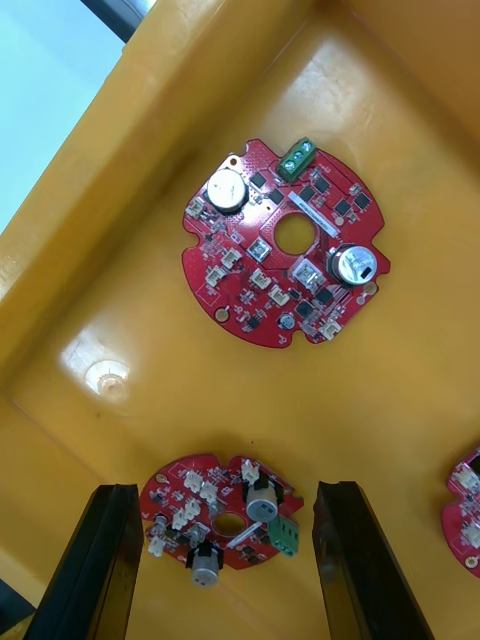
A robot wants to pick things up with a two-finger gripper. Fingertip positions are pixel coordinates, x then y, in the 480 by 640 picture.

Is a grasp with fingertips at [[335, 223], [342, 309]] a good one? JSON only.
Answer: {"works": true}

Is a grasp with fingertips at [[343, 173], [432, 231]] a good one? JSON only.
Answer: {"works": false, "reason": "misses"}

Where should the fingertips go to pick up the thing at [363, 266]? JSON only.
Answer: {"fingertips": [[341, 307], [355, 222]]}

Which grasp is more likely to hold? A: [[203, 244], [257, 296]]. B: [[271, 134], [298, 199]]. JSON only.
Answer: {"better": "B", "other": "misses"}

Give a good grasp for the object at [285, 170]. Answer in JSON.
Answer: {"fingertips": [[267, 136], [320, 188]]}

